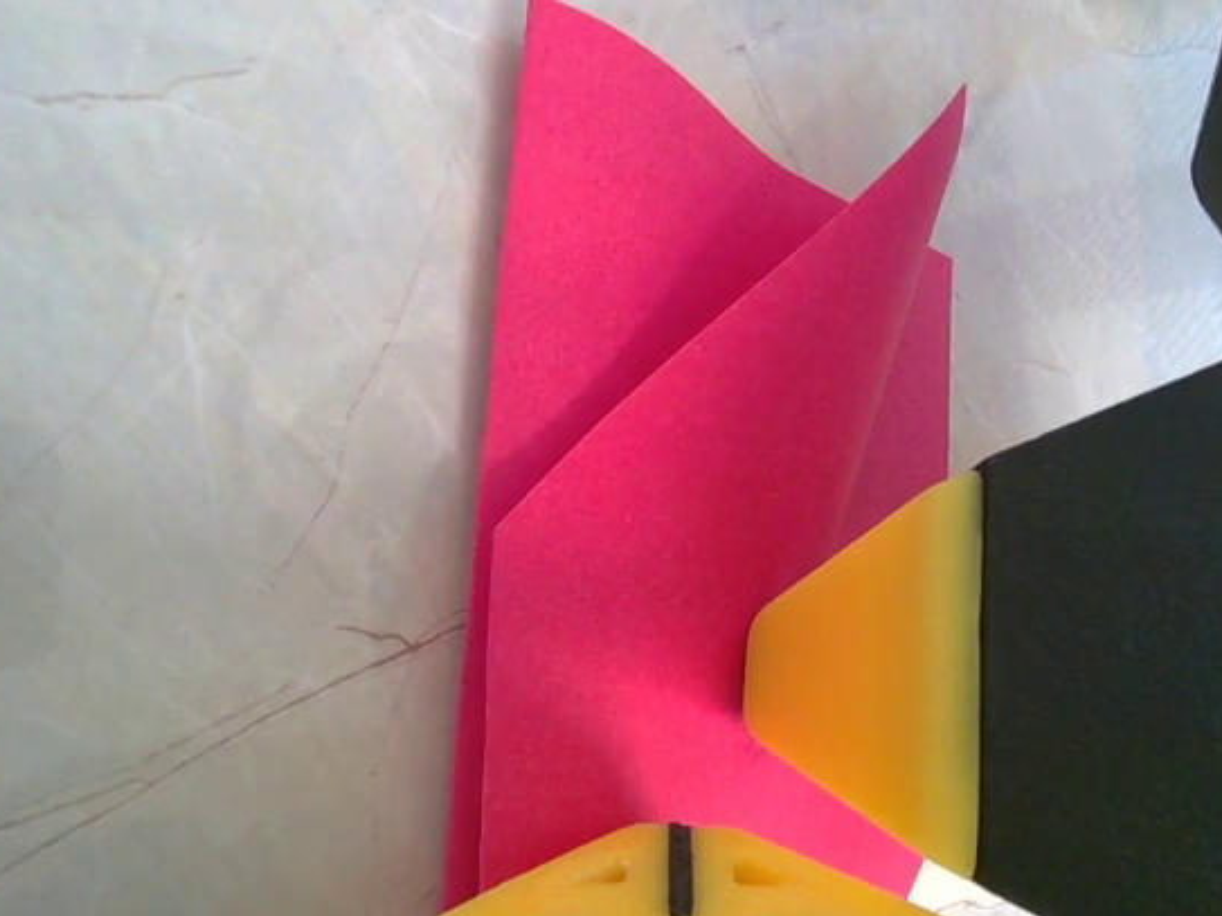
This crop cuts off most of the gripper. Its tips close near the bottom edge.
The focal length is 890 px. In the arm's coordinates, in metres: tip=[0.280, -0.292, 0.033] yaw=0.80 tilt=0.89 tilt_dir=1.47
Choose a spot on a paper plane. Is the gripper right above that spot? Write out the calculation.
Paper plane: pixel (669, 518)
Going straight down, the gripper lands at: (683, 877)
Offset right in the image ≈ 0.006 m
Offset up in the image ≈ 0.038 m
Image right, in the arm's axes = (cos(yaw), sin(yaw)) = (cos(0.80), sin(0.80)) = (0.697, 0.717)
Image up, in the arm's axes = (-sin(yaw), cos(yaw)) = (-0.717, 0.697)
Move = offset right × image right + offset up × image up = 0.006 × (0.697, 0.717) + 0.038 × (-0.717, 0.697) = (-0.023, 0.031) m
Goal = tip + move = (0.280, -0.292) + (-0.023, 0.031) = (0.257, -0.261) m
Length of the move = √((-0.023)² + 0.031²) = 0.039 m
Lined up (within 0.02 m)? 0.039 ≥ 0.02, so no
